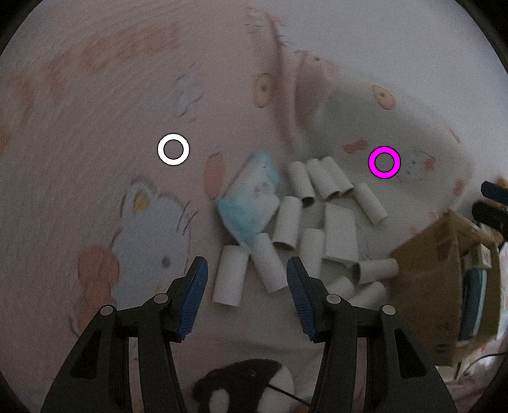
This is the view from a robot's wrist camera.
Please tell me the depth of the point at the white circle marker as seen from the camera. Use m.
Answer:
0.176
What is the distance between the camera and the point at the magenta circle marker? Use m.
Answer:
0.428
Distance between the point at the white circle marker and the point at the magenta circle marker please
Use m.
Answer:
0.511
